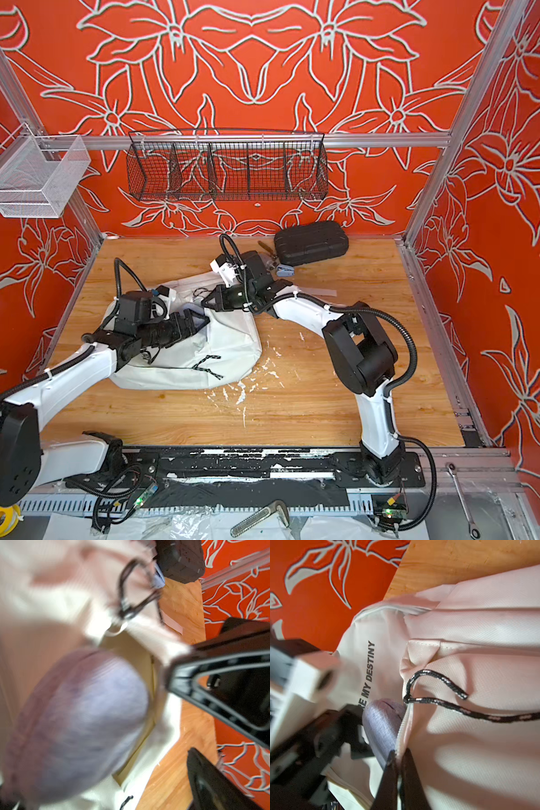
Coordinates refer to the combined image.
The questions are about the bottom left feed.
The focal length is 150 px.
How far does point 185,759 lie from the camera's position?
17.26 inches

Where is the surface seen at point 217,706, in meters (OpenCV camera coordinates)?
(0.047, 0.016, 0.095)

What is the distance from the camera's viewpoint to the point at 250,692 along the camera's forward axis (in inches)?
4.14

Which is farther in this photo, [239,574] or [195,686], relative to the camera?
[239,574]

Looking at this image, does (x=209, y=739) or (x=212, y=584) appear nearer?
(x=209, y=739)

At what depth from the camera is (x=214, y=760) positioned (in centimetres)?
63.2

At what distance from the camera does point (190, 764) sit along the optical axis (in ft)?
0.327

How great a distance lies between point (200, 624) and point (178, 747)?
46.1 cm

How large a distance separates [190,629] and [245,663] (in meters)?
0.504

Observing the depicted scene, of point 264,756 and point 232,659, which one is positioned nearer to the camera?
point 232,659

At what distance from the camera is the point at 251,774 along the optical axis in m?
0.685

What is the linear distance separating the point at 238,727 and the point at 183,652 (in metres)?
0.055

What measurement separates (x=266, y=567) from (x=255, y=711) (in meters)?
0.803

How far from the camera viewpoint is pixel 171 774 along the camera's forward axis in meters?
0.376

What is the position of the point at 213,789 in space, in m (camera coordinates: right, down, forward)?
(0.036, 0.051, 0.079)

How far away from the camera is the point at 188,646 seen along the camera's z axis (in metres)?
0.086

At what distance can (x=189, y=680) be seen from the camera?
0.084 meters
